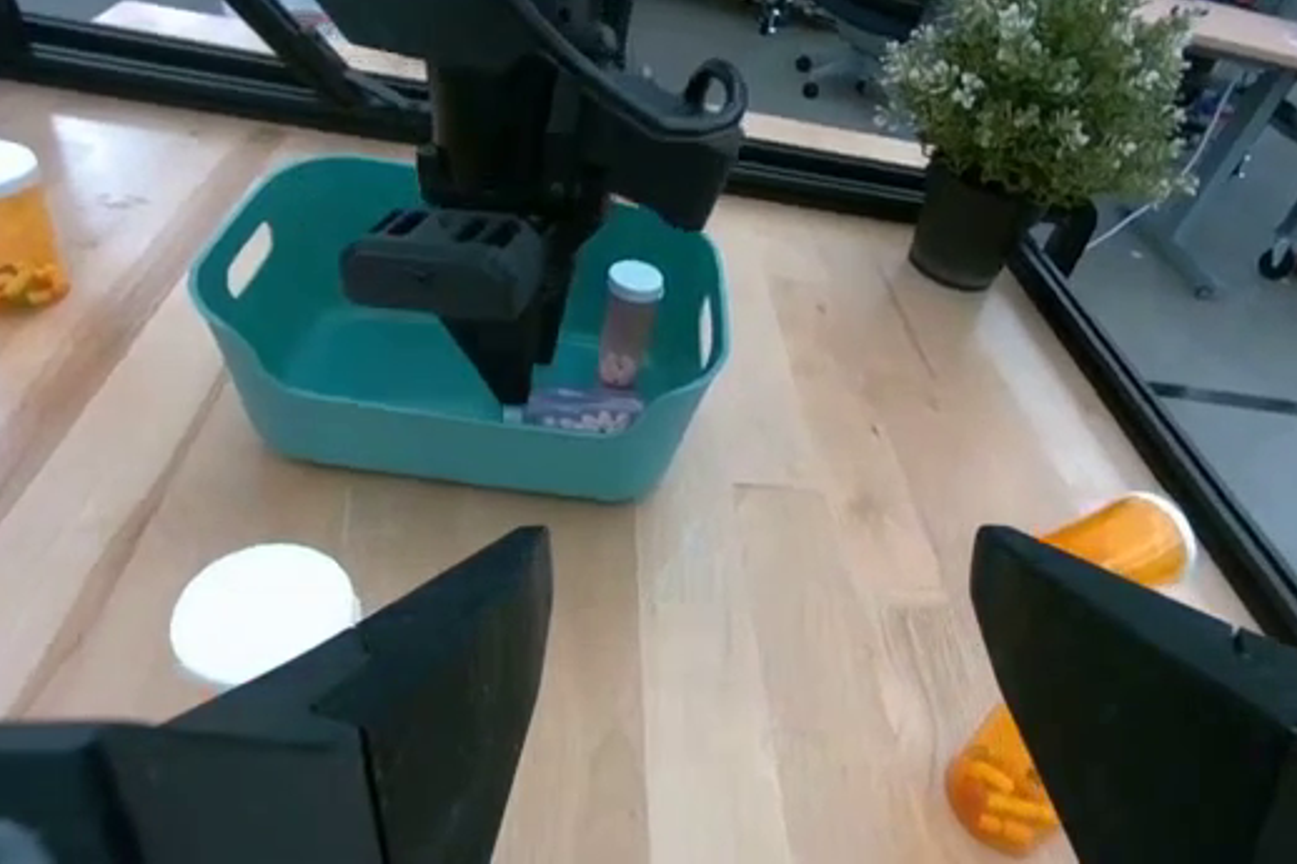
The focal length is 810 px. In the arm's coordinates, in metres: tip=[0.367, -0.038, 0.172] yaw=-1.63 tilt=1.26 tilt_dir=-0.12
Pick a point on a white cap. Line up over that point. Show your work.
White cap: pixel (269, 602)
Spot straight below the gripper: below the picture
Offset right in the picture ≈ -0.103 m
Offset up in the picture ≈ 0.065 m
Picture right, in the arm's axes = (cos(yaw), sin(yaw)) = (cos(-1.63), sin(-1.63)) = (-0.059, -0.998)
Picture up, in the arm's axes = (-sin(yaw), cos(yaw)) = (0.998, -0.059)
Move = offset right · picture right + offset up · picture up = -0.103 · (-0.059, -0.998) + 0.065 · (0.998, -0.059) = (0.071, 0.099) m
Target = tip + move = (0.367, -0.038) + (0.071, 0.099) = (0.438, 0.061) m
Distance to move = √(0.071² + 0.099²) = 0.122 m
Lined up to begin with (within 0.02 m)? 0.122 ≥ 0.02, so no
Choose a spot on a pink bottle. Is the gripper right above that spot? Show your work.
Pink bottle: pixel (632, 276)
Spot straight below the gripper: below the picture
Offset right in the picture ≈ -0.015 m
Offset up in the picture ≈ 0.267 m
Picture right, in the arm's axes = (cos(yaw), sin(yaw)) = (cos(-1.63), sin(-1.63)) = (-0.059, -0.998)
Picture up, in the arm's axes = (-sin(yaw), cos(yaw)) = (0.998, -0.059)
Move = offset right · picture right + offset up · picture up = -0.015 · (-0.059, -0.998) + 0.267 · (0.998, -0.059) = (0.267, -0.001) m
Target = tip + move = (0.367, -0.038) + (0.267, -0.001) = (0.634, -0.039) m
Distance to move = √(0.267² + (-0.001)²) = 0.267 m
Lined up (within 0.02 m)? 0.267 ≥ 0.02, so no
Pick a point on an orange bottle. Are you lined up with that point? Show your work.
Orange bottle: pixel (1132, 537)
Spot straight below the gripper: below the picture
Offset right in the picture ≈ 0.217 m
Offset up in the picture ≈ 0.171 m
Picture right, in the arm's axes = (cos(yaw), sin(yaw)) = (cos(-1.63), sin(-1.63)) = (-0.059, -0.998)
Picture up, in the arm's axes = (-sin(yaw), cos(yaw)) = (0.998, -0.059)
Move = offset right · picture right + offset up · picture up = 0.217 · (-0.059, -0.998) + 0.171 · (0.998, -0.059) = (0.158, -0.227) m
Target = tip + move = (0.367, -0.038) + (0.158, -0.227) = (0.525, -0.265) m
Distance to move = √(0.158² + (-0.227)²) = 0.277 m
Lined up (within 0.02 m)? 0.277 ≥ 0.02, so no
